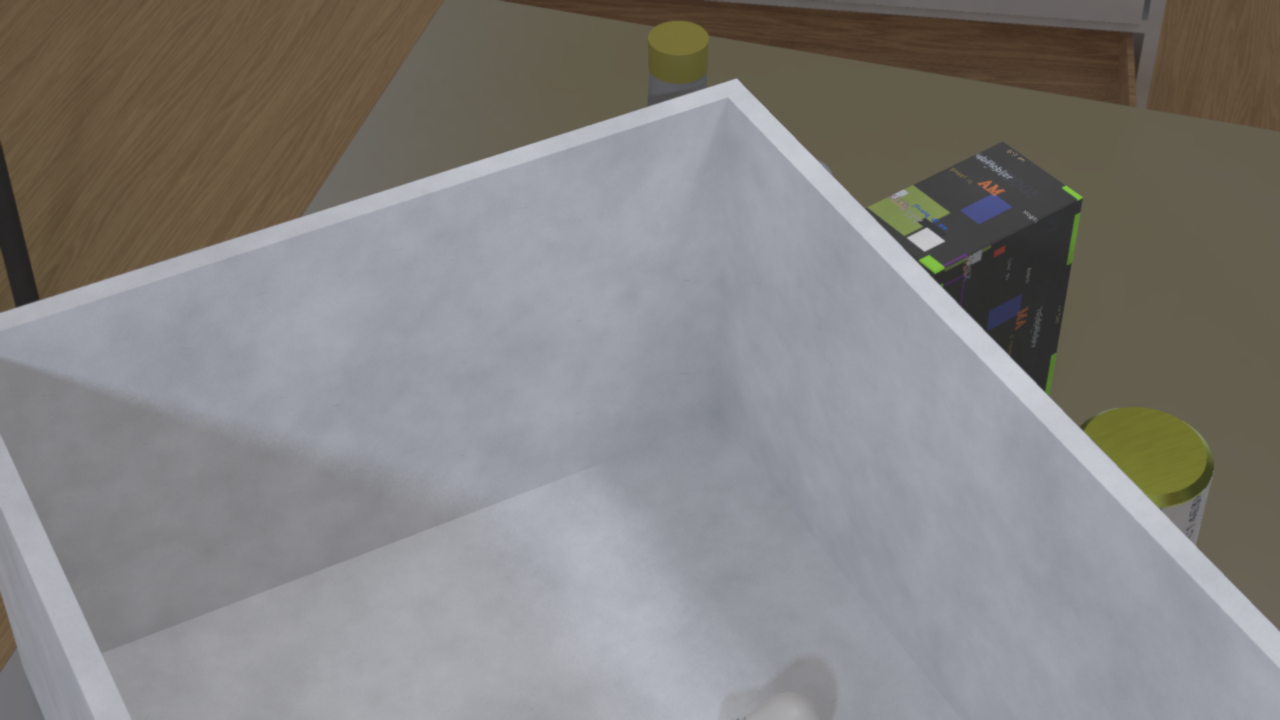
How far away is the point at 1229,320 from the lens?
1.28 meters

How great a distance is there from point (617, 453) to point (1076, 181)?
0.38 meters

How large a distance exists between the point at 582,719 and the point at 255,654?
168 millimetres

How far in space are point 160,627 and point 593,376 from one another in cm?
25.3

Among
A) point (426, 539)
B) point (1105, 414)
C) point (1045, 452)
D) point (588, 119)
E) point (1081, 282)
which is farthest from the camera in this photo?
point (588, 119)

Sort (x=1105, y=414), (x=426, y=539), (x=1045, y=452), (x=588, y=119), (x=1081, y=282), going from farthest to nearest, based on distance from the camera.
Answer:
(x=588, y=119) → (x=1081, y=282) → (x=426, y=539) → (x=1105, y=414) → (x=1045, y=452)

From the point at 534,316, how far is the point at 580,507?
0.405ft

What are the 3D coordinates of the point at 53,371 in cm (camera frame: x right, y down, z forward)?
(-25.8, 0.5, 96.7)

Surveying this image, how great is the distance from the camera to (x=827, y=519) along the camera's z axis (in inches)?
44.18

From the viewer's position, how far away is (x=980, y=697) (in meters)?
1.03

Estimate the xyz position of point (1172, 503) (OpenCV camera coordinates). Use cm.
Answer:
(24.3, 6.6, 100.4)

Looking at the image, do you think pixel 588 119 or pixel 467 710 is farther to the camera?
pixel 588 119

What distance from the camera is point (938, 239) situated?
1.08 m

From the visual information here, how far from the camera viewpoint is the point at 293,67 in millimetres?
2938

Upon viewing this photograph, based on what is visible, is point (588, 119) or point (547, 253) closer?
point (547, 253)

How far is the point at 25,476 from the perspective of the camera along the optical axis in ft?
3.27

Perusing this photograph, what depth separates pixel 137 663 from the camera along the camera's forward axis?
108.4cm

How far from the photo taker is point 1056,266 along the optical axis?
1130 millimetres

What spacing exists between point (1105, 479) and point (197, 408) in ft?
1.37

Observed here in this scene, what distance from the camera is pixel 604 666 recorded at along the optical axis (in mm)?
1082

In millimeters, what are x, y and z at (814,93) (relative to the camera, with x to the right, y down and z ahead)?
(115, -175, 1442)

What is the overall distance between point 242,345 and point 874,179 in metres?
0.50

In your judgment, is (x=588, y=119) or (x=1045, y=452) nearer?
(x=1045, y=452)
